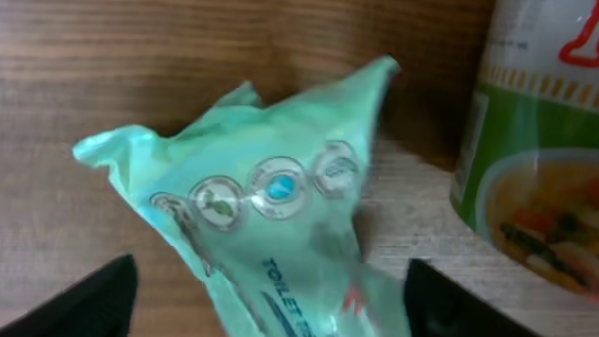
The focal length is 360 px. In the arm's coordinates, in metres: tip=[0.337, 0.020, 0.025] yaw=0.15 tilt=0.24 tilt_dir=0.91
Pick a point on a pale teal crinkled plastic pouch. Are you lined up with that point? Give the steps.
Pale teal crinkled plastic pouch: pixel (273, 211)
Where the gripper would land: (266, 264)
Gap right in the picture ≈ 0.003 m
Gap up in the picture ≈ 0.017 m
Picture right, in the arm's axes = (cos(yaw), sin(yaw)) = (cos(0.15), sin(0.15)) = (0.989, 0.149)
Picture up, in the arm's axes = (-sin(yaw), cos(yaw)) = (-0.149, 0.989)
Move = gap right · picture right + gap up · picture up = 0.003 · (0.989, 0.149) + 0.017 · (-0.149, 0.989) = (0.000, 0.017) m
Target = tip + move = (0.337, 0.020) + (0.000, 0.017) = (0.337, 0.037) m
Length of the move = √(0.000² + 0.017²) = 0.017 m
Lined up (within 0.02 m)? 0.017 < 0.02, so yes
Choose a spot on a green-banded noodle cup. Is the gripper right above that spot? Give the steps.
Green-banded noodle cup: pixel (552, 135)
Where the gripper would land: (266, 264)
Gap right in the picture ≈ 0.062 m
Gap up in the picture ≈ 0.040 m
Picture right, in the arm's axes = (cos(yaw), sin(yaw)) = (cos(0.15), sin(0.15)) = (0.989, 0.149)
Picture up, in the arm's axes = (-sin(yaw), cos(yaw)) = (-0.149, 0.989)
Move = gap right · picture right + gap up · picture up = 0.062 · (0.989, 0.149) + 0.040 · (-0.149, 0.989) = (0.055, 0.049) m
Target = tip + move = (0.337, 0.020) + (0.055, 0.049) = (0.392, 0.069) m
Length of the move = √(0.055² + 0.049²) = 0.074 m
Lined up (within 0.02 m)? 0.074 ≥ 0.02, so no
